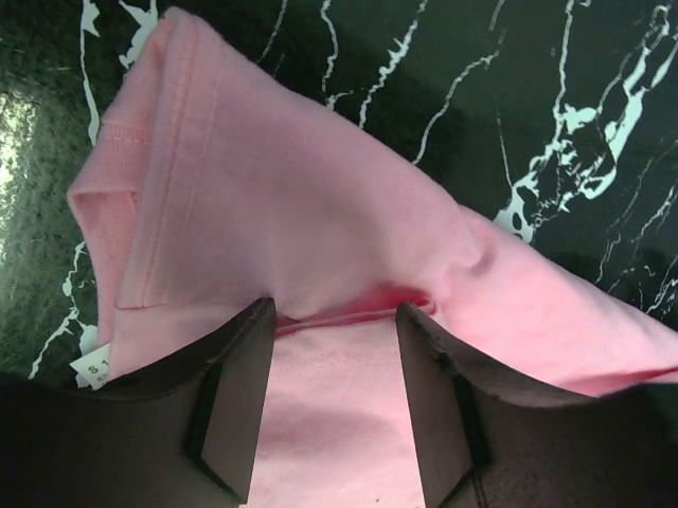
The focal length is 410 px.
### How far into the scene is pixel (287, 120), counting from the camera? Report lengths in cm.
Close to 11.4 centimetres.

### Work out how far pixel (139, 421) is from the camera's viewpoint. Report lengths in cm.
That's 5.2 centimetres.

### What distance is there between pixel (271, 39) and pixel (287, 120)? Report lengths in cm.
roughly 2.8 centimetres

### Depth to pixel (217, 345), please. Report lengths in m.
The camera is 0.097 metres from pixel (217, 345).

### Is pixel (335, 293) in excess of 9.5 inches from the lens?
no

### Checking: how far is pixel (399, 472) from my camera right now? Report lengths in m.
0.224 metres from the camera.

